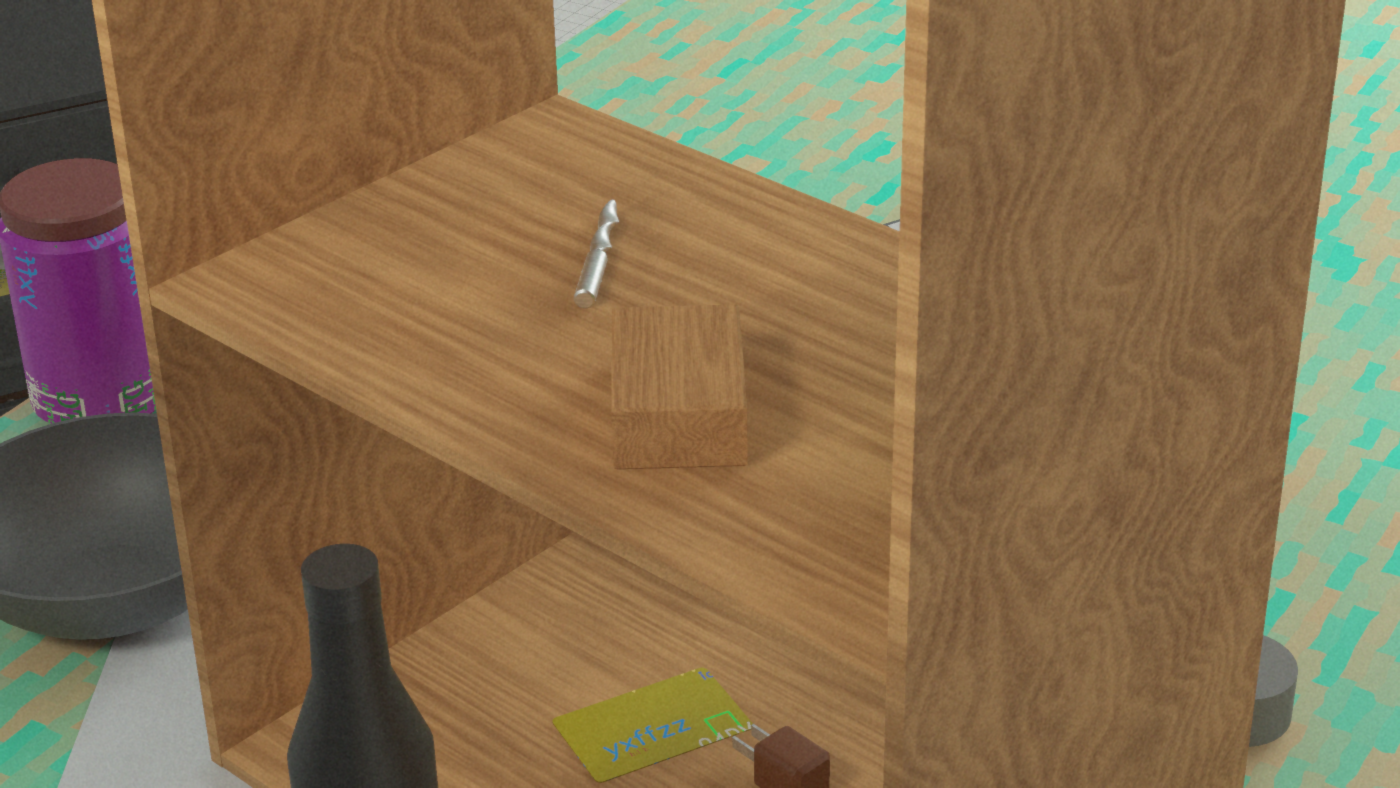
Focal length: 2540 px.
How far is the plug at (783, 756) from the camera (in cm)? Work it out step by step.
Real size ≈ 4.0 cm
Endpoints: (746, 756), (829, 756)
Size in the image = 829 − 746 = 83 px
Distance = focal length × real size / size in the image = 2540 × 4.0 / 83 = 122.4 cm
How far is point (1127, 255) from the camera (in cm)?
86.6
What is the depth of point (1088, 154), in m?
0.82
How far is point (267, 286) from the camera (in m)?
1.09
